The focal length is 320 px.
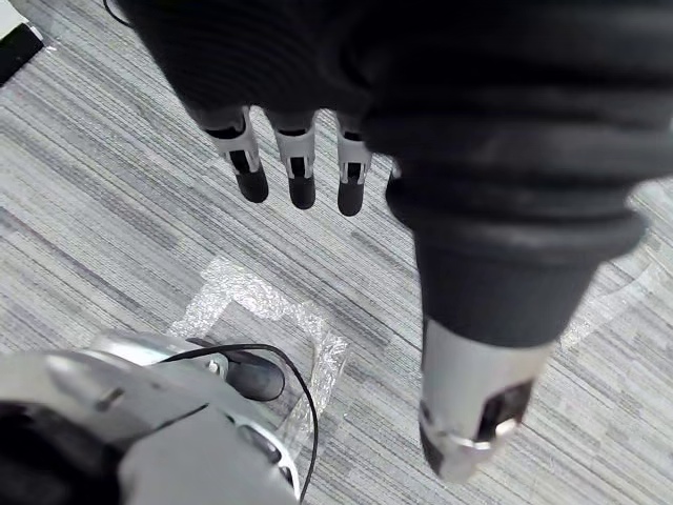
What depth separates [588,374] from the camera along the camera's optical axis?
2.078 ft

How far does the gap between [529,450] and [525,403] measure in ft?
2.259

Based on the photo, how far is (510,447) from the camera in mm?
594

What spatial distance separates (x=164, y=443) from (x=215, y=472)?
0.028 metres

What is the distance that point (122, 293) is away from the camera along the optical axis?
54.8 centimetres

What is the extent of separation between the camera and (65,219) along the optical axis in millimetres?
550

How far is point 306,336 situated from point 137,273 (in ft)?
1.038

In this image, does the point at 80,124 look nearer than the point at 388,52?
No

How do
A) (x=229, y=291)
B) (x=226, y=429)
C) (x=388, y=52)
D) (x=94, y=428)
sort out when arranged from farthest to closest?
1. (x=229, y=291)
2. (x=226, y=429)
3. (x=94, y=428)
4. (x=388, y=52)

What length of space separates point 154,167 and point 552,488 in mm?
963

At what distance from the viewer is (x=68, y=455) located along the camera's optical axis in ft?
0.385

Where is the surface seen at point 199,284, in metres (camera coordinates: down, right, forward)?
(0.037, -0.257, 0.563)

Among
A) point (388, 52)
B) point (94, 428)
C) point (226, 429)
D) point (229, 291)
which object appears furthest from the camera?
point (229, 291)

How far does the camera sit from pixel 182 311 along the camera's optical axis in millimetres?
553

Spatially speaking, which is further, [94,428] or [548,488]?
[548,488]

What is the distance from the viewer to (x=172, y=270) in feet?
1.838

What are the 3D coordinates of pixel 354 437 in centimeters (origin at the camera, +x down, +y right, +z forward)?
(30.8, 2.0, 56.1)

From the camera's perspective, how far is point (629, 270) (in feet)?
2.248

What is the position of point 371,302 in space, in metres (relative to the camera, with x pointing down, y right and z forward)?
(0.073, 0.053, 0.596)

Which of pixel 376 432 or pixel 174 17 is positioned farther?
pixel 376 432

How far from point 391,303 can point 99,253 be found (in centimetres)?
52.9

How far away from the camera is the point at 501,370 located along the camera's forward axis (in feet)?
0.218

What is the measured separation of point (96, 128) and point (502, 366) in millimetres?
754
